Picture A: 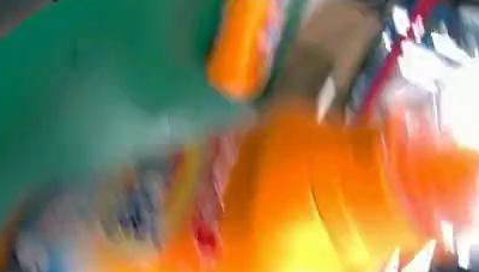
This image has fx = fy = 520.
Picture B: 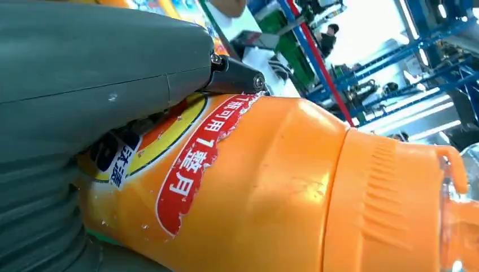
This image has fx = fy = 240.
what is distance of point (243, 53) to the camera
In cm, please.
Roughly 85.7 cm.
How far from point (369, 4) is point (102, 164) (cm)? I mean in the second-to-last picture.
Around 70.9 cm.
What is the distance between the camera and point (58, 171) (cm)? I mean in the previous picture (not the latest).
It's 50.0 cm away.
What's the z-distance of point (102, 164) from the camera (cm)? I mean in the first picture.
Around 57.7 cm.
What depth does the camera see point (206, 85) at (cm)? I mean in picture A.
Roughly 73.1 cm.
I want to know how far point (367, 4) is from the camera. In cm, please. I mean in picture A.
Maybe 107.2 cm.
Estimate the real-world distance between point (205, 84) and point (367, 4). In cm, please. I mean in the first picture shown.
My estimate is 49.4 cm.
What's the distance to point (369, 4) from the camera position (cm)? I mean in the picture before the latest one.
Approximately 107.2 cm.
